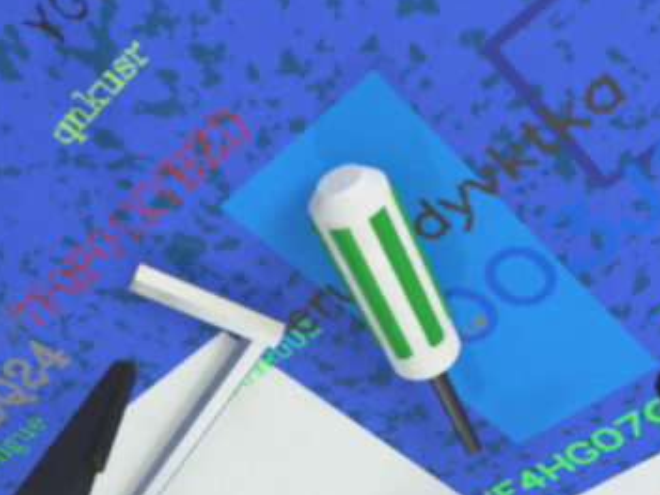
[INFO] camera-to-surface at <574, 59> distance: 11.6 centimeters
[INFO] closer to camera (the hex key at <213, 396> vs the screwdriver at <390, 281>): the screwdriver
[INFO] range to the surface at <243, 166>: 12.7 centimeters
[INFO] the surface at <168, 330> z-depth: 14.9 centimeters
